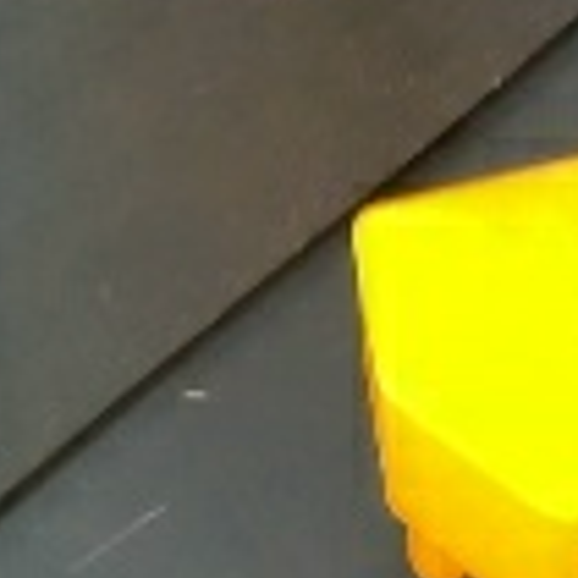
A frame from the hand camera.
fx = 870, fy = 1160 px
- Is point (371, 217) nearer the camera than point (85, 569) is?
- yes
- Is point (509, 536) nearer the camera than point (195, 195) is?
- yes
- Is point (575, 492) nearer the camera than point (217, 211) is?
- yes
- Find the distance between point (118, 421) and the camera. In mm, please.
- Looks like 282 mm.
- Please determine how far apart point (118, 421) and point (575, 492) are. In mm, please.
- Straight line: 172 mm.
